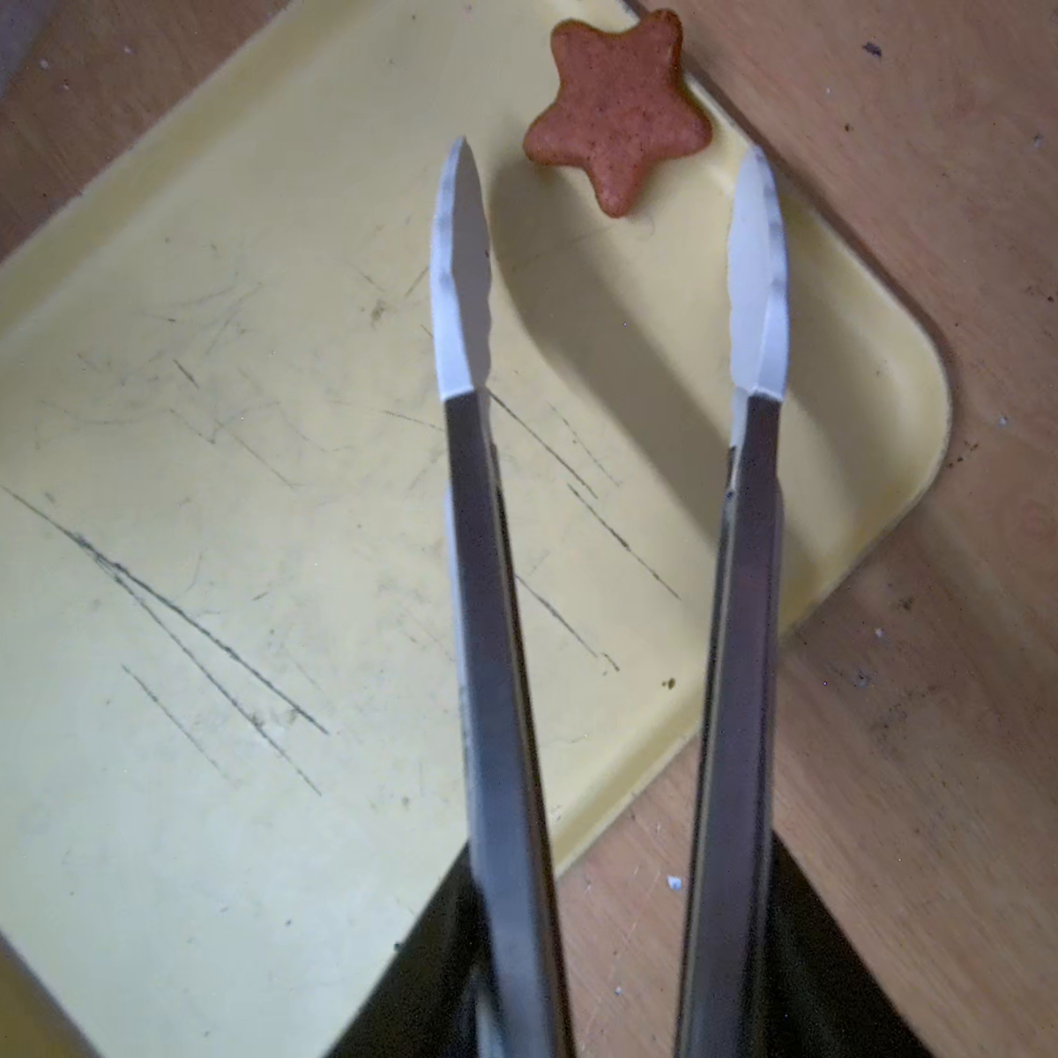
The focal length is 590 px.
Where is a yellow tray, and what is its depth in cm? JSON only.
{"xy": [117, 642], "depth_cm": 17.0}
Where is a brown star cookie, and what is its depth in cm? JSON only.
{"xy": [615, 120], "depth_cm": 16.8}
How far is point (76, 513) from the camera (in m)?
0.17
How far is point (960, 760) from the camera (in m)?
0.17
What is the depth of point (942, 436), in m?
0.18
